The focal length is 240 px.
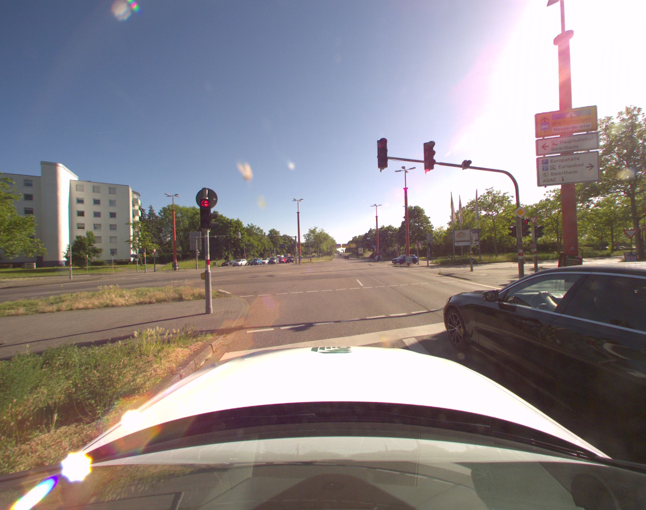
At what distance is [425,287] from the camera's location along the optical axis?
11.2 meters

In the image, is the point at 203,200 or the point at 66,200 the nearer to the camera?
the point at 203,200

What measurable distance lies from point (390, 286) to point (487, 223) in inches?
1289

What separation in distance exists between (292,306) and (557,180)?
444 inches

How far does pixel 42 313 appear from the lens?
797 cm

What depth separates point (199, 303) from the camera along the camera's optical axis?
8.68 meters

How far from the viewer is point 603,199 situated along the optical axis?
87.7 ft

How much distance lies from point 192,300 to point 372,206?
50181 mm

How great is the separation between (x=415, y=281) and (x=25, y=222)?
5371cm

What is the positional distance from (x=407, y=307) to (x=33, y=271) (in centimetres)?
6095

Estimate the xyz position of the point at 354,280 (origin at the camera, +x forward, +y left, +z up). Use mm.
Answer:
(14968, -1992, -1548)

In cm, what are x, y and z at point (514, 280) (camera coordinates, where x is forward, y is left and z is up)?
(289, -232, -30)

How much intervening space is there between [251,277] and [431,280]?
12444 mm

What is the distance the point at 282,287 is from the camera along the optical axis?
12113 millimetres

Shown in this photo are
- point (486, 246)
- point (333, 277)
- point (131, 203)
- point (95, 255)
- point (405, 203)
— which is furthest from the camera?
point (486, 246)

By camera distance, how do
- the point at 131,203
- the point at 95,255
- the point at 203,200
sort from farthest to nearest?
1. the point at 131,203
2. the point at 95,255
3. the point at 203,200

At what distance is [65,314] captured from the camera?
7446 mm

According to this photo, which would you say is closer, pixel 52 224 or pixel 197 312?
pixel 197 312

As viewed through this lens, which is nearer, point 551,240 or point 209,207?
point 209,207

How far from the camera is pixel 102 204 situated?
5564cm

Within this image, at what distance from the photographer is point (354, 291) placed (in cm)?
1027

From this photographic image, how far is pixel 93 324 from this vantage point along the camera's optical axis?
246 inches

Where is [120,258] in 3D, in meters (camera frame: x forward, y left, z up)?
(56.99, 46.57, -0.80)
